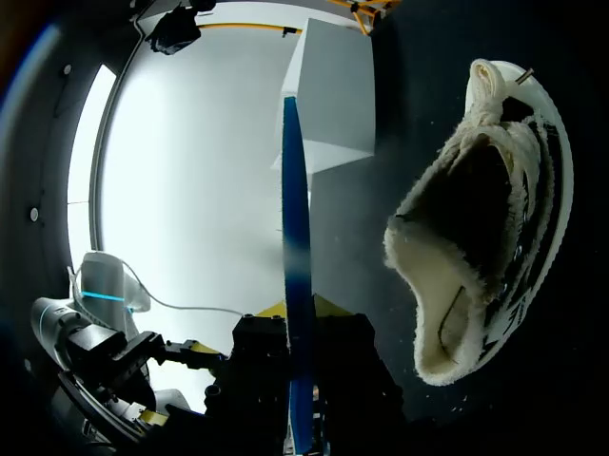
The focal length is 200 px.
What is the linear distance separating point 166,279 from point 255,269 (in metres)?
0.86

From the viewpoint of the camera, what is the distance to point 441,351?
129 mm

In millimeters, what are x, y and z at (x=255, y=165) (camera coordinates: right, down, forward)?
(-392, -466, 1478)

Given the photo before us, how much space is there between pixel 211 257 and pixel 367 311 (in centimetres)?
152.7

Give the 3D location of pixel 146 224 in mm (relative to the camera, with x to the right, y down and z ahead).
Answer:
(-1374, -10, 1328)

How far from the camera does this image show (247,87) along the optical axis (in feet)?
4.33

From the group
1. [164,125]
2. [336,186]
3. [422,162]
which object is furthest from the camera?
[164,125]

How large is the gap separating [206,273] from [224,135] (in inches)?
45.23

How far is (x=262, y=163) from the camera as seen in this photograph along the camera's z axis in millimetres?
1488

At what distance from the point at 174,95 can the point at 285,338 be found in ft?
6.41

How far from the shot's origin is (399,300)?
9.06 inches

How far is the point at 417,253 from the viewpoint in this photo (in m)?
0.12

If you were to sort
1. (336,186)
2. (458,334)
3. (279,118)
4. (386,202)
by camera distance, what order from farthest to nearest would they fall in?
(279,118) > (336,186) > (386,202) > (458,334)

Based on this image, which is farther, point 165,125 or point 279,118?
point 165,125

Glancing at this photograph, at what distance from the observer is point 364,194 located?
0.34 m

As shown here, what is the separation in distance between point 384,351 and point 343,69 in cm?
46.4

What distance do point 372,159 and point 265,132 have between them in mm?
1361

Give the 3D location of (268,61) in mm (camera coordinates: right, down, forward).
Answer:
(-323, -1429, 1289)

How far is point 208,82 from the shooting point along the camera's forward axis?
122.5 cm

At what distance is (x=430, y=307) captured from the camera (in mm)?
126

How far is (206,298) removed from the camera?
1.58 meters

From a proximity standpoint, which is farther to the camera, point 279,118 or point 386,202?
point 279,118

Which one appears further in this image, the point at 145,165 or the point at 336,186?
the point at 145,165
